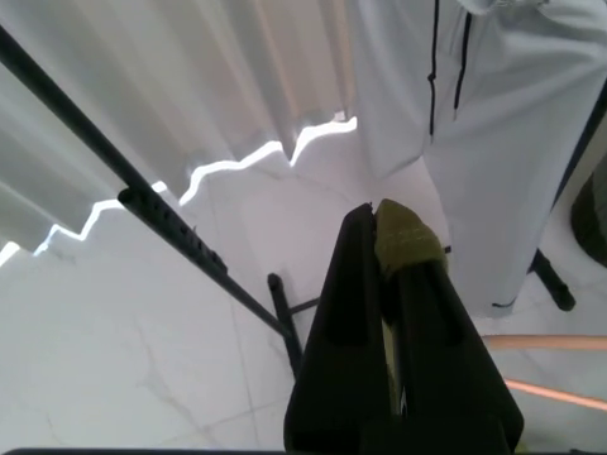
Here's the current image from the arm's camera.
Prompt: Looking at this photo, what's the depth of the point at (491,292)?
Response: 760 mm

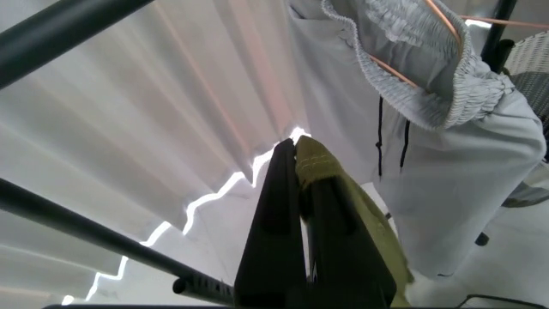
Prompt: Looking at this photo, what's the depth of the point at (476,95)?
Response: 225 mm

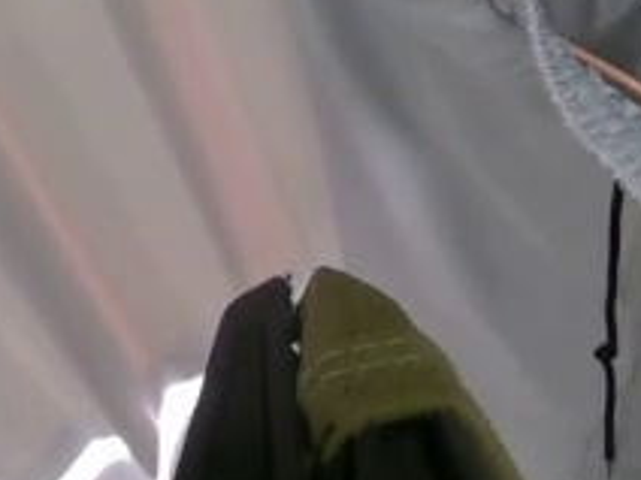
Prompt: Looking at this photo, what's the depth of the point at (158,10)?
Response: 1054 mm

